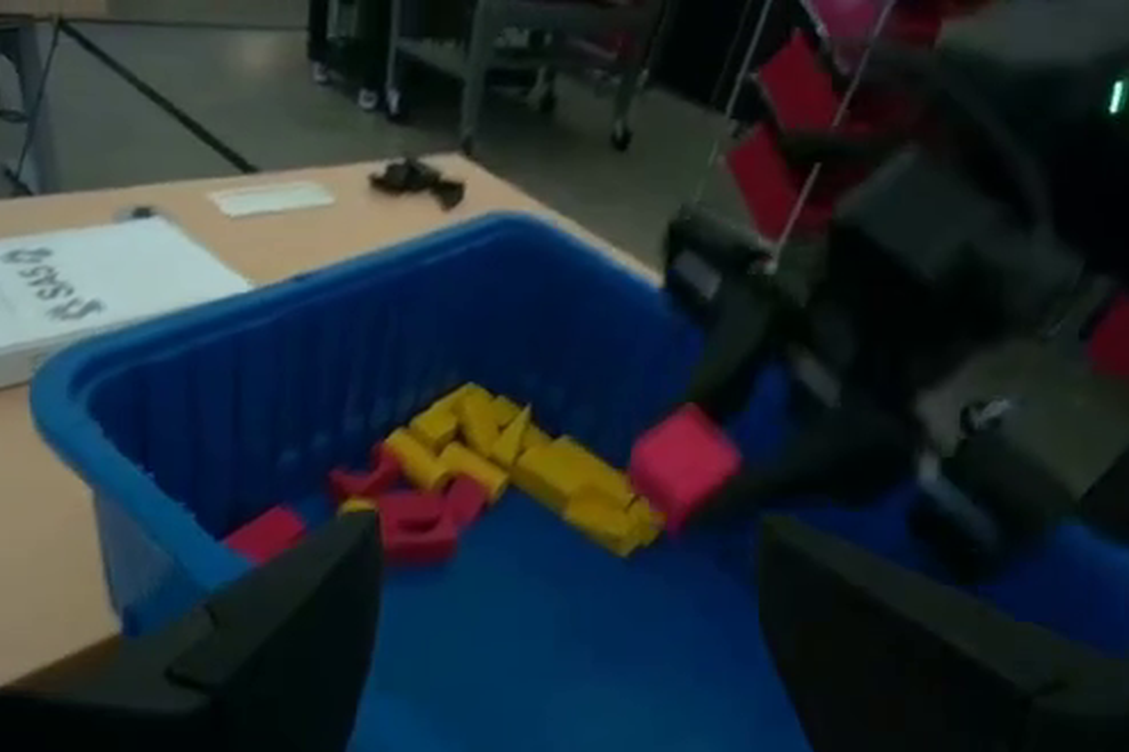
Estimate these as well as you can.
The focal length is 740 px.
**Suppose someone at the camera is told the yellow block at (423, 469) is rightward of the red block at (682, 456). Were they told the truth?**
No

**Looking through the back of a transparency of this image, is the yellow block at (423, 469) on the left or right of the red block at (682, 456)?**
Right

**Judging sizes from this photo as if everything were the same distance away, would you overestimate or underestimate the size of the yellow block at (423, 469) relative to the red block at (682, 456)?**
Underestimate

